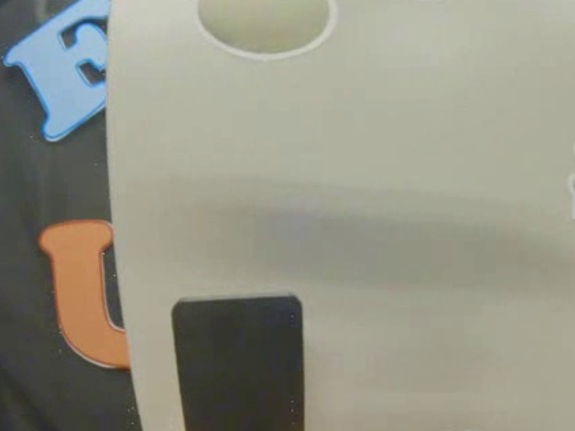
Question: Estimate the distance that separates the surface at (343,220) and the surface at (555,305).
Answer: 10.6 cm

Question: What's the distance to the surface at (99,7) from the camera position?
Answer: 75.4 cm

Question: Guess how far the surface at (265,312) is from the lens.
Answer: 10.8 cm

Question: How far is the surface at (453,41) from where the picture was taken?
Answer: 16.6 cm

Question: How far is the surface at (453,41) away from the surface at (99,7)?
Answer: 85.1 cm

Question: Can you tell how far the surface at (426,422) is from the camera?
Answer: 15.6 cm

